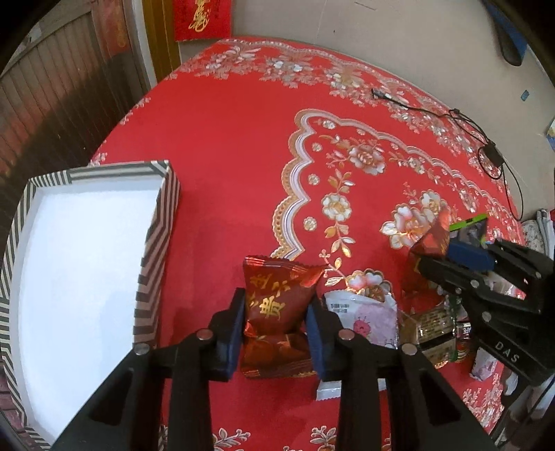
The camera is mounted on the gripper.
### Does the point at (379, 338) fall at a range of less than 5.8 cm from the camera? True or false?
false

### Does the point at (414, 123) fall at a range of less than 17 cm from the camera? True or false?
false

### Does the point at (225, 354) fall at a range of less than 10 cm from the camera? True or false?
true

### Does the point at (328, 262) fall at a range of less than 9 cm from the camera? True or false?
false

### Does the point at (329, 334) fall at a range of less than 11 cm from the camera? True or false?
true

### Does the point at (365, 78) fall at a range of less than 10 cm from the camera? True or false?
false

